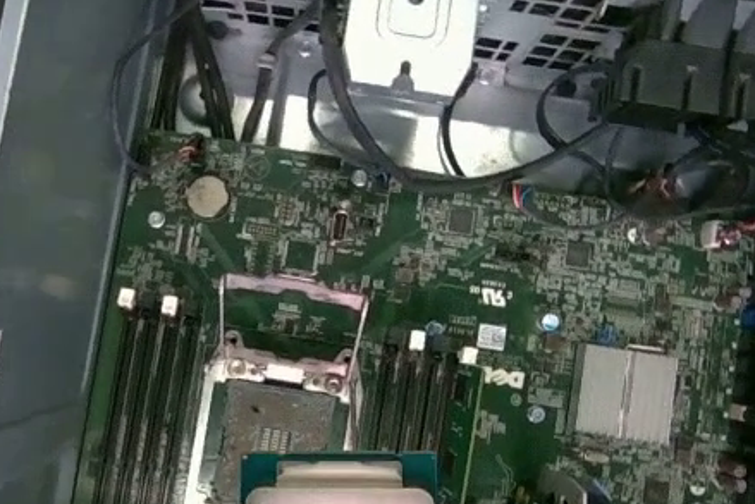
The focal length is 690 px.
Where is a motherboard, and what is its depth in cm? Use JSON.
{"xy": [303, 305], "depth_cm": 32.9}
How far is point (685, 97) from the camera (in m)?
0.258
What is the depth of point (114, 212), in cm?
32.6
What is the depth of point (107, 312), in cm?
32.8
